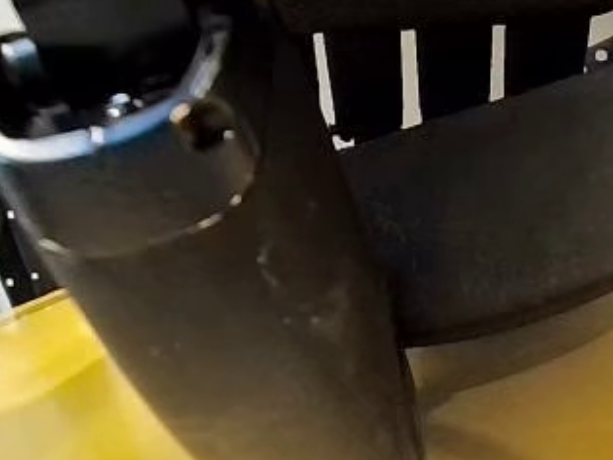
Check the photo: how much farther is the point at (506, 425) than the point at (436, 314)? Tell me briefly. The point at (506, 425) is 3.6cm farther back.
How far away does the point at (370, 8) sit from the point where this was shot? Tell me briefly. About 6.7cm from the camera.
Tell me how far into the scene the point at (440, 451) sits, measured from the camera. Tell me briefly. Maybe 12.2cm.
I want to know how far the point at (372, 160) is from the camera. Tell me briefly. Approximately 8.5cm.
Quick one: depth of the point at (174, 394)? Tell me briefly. Approximately 6.6cm.
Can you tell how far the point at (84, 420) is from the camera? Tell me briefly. About 21.6cm.
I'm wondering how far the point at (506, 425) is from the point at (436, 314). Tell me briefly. Around 5.3cm, point to point.
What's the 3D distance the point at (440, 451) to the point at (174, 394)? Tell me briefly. ~7.6cm
